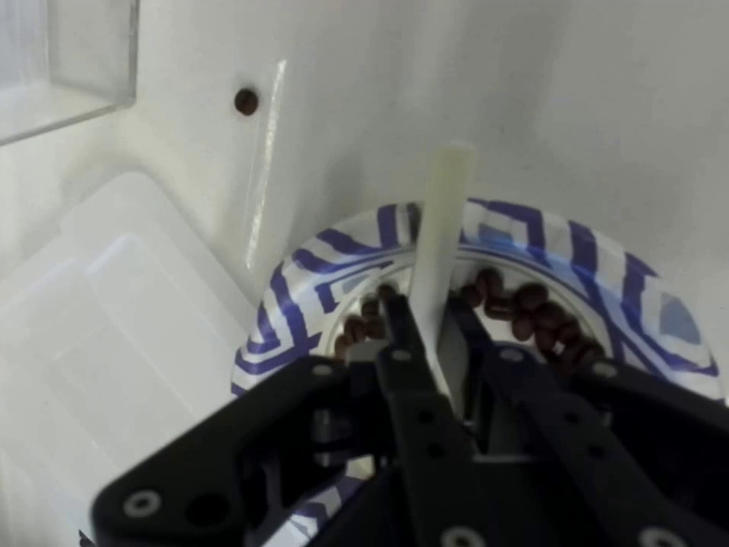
Question: What's the distance to the white spoon at pixel (445, 206) from the camera position?
A: 10.8 in
B: 6.0 in
C: 3.3 in
Answer: B: 6.0 in

Question: What is the true 3D distance from the white spoon at pixel (445, 206) to the blue-patterned white bowl at pixel (286, 304)?
A: 4.6 in
B: 2.3 in
C: 9.1 in
Answer: B: 2.3 in

Question: How far off is the blue-patterned white bowl at pixel (286, 304) from whoever took this picture?
A: 6.8 in
B: 10.9 in
Answer: A: 6.8 in

Question: How far off is the spot at pixel (704, 377) from whoever took this picture?
A: 2.5 in
B: 6.0 in
C: 3.9 in
D: 1.6 in
Answer: B: 6.0 in

Question: What is the depth value of the spot at pixel (557, 259)?
A: 11.4 in
B: 6.1 in
Answer: B: 6.1 in

Question: Order the spot at pixel (45, 269) and the spot at pixel (33, 100) by distance to the camera: which is closest?
A: the spot at pixel (33, 100)
B: the spot at pixel (45, 269)
Answer: A: the spot at pixel (33, 100)

Question: What's the depth to the spot at pixel (462, 458)?
A: 3.5 in
B: 5.3 in
Answer: A: 3.5 in

Question: Find the depth of the spot at pixel (285, 152).
A: 12.5 in
B: 7.5 in
Answer: B: 7.5 in

